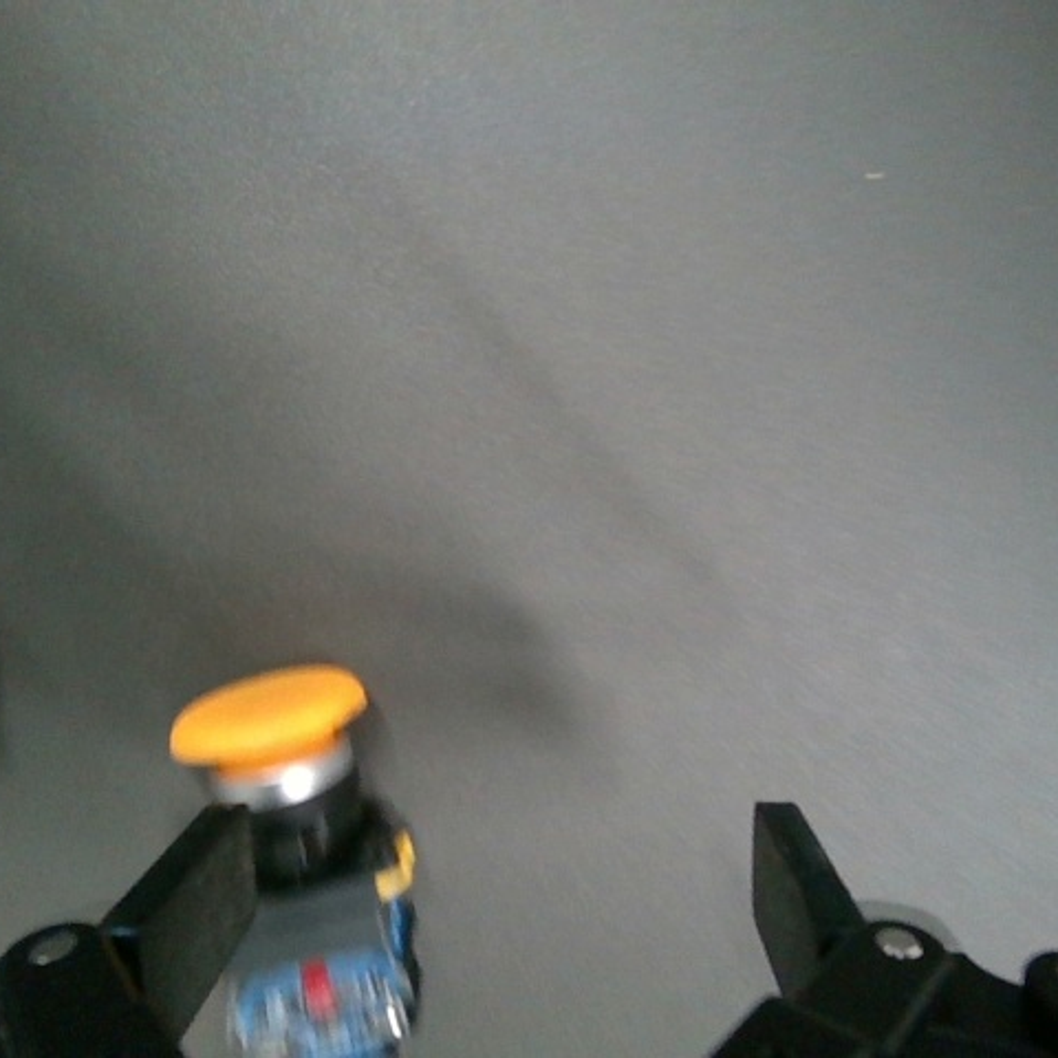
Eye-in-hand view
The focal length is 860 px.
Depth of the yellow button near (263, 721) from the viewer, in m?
0.167m
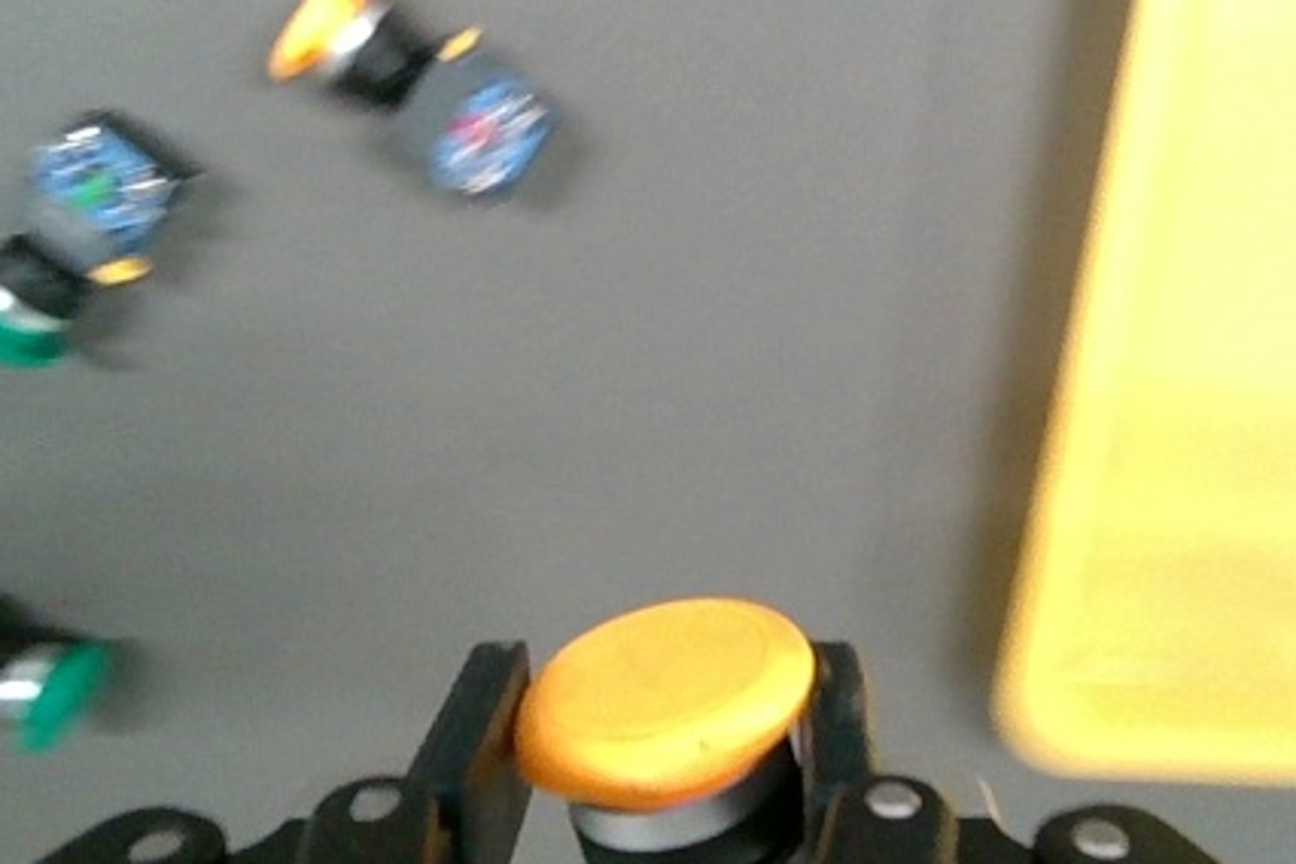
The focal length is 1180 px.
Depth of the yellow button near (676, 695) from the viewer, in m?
0.145m
